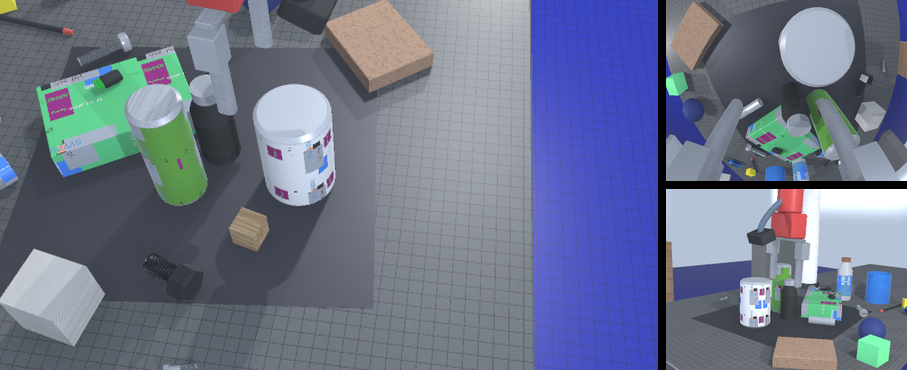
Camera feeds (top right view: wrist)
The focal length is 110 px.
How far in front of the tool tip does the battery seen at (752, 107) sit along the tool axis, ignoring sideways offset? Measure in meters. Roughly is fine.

About 0.08 meters, forward only.

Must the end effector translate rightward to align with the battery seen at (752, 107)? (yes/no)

No

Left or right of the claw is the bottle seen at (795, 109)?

Right, I think.

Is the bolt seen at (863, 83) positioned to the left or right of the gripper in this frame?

I'd say right.

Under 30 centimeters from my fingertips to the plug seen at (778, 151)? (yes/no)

Yes

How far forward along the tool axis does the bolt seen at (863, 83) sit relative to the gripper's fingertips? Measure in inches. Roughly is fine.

It's 4 inches.

